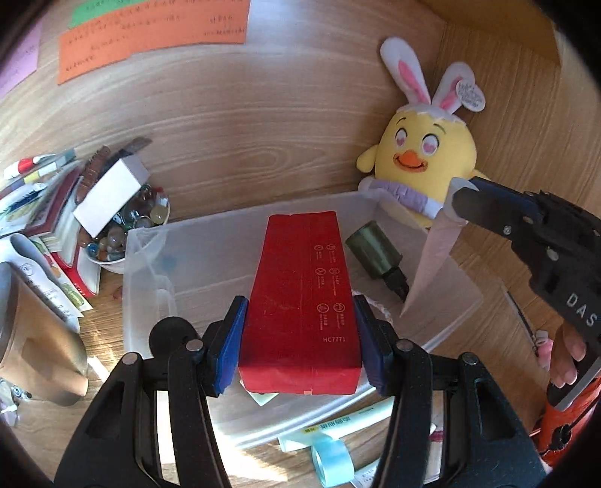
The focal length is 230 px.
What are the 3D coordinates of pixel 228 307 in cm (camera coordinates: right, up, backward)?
(-6.7, -6.0, -20.2)

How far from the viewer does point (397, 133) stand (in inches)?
10.55

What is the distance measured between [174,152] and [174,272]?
13.6 centimetres

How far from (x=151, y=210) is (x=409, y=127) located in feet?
1.046

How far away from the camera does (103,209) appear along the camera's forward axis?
0.486 feet

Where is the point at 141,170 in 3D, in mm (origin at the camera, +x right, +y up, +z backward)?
(-162, 75, -187)

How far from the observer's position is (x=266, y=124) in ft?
0.826

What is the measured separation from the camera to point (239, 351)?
92 mm

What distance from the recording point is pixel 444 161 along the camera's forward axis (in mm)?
230

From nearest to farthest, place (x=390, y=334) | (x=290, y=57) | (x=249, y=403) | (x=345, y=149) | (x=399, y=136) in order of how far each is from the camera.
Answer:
(x=390, y=334), (x=249, y=403), (x=290, y=57), (x=399, y=136), (x=345, y=149)

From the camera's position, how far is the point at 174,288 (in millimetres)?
202

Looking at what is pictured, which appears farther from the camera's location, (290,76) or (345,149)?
(345,149)

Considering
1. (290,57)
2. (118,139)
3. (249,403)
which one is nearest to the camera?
(249,403)

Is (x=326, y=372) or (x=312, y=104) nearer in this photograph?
(x=326, y=372)

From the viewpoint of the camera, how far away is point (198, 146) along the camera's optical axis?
0.231m

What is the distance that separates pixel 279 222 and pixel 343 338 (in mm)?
103

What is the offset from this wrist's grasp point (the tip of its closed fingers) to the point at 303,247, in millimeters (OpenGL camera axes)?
(3, 32, -19)

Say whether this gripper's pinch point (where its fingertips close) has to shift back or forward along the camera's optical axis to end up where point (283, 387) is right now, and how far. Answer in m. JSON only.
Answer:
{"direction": "back", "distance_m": 0.041}

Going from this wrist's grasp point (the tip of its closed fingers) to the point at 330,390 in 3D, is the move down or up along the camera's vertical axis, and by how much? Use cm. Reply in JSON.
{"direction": "down", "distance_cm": 3.3}

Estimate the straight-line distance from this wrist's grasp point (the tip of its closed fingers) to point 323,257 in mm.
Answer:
32

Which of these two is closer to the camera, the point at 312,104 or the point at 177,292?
the point at 177,292

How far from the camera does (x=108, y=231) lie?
6.41 inches

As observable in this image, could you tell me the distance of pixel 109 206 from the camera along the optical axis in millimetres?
151

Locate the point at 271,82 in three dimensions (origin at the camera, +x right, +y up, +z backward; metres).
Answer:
(-0.032, 0.183, -0.215)

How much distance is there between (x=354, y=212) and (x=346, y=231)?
0.023m

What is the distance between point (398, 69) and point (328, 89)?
110 millimetres

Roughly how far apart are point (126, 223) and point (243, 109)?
176mm
